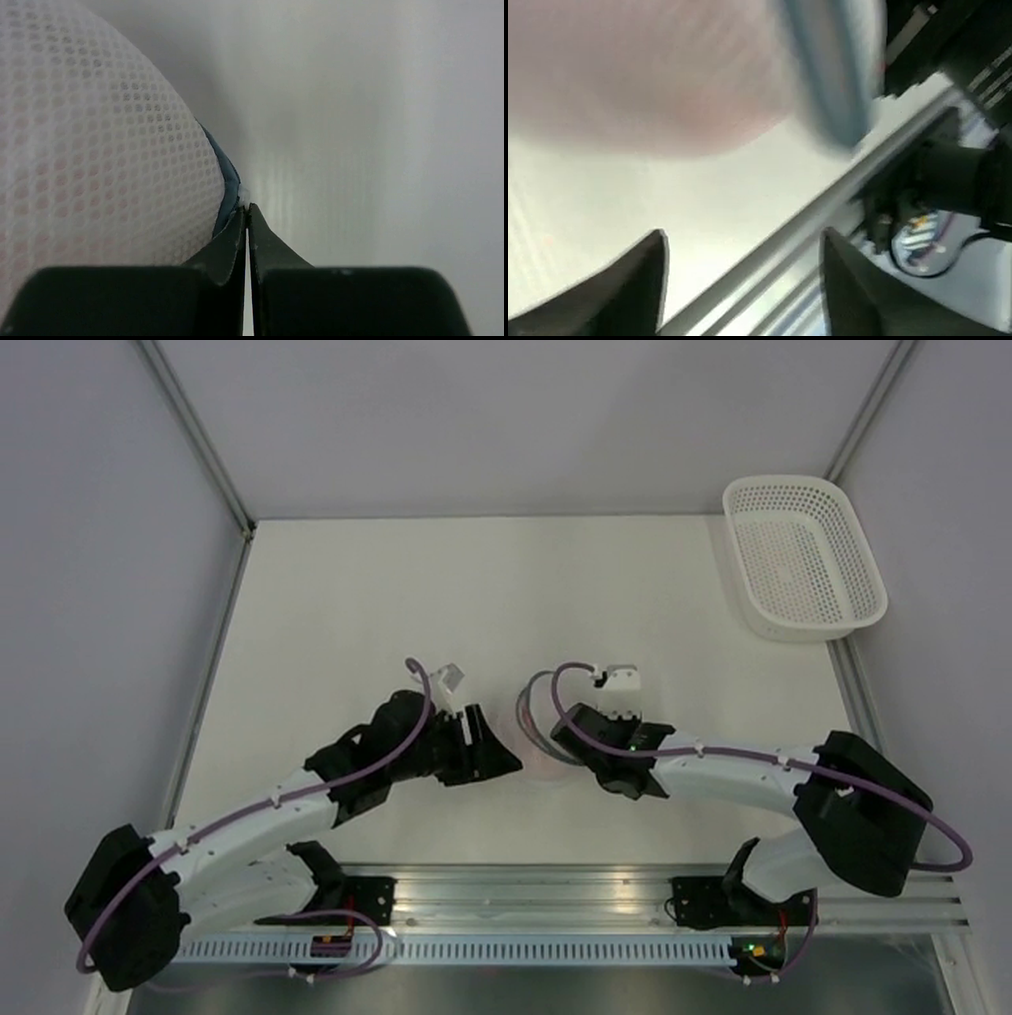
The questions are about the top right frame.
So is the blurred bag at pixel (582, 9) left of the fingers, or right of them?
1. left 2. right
1. left

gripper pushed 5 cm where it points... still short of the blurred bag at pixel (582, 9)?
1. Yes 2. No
1. Yes

